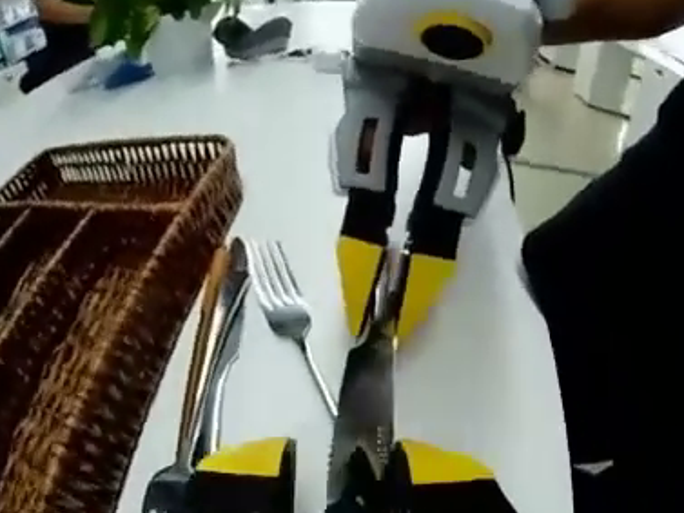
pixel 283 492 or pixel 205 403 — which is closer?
pixel 283 492

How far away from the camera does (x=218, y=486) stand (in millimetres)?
77

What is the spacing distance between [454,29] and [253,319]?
0.189 meters

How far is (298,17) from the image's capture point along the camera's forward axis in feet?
3.605

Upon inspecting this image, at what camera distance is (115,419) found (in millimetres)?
147

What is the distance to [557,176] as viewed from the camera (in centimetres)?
165.9

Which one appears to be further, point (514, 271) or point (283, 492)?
point (514, 271)

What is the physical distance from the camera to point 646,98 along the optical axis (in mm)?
1702

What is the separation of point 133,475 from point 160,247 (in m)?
0.123

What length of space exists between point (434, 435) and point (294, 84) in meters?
0.519

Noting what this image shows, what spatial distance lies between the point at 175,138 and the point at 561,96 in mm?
3244

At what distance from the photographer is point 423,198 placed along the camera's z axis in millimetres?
179

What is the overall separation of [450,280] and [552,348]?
0.082m

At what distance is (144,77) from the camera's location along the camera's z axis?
0.638m

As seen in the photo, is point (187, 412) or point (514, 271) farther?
point (514, 271)

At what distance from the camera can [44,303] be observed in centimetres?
18.5

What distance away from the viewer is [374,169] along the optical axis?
16.8 centimetres

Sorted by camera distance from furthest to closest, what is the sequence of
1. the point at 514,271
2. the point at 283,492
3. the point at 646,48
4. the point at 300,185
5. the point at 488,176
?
the point at 646,48, the point at 300,185, the point at 514,271, the point at 488,176, the point at 283,492

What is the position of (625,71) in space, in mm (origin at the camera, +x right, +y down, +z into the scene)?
(2197, -1440, 2120)

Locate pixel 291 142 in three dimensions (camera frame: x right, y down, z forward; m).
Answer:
(-0.054, -0.120, 0.390)

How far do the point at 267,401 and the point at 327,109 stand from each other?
37.2 cm

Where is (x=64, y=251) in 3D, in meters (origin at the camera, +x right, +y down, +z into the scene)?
(-0.181, -0.003, 0.203)

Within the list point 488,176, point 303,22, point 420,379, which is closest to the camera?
point 488,176
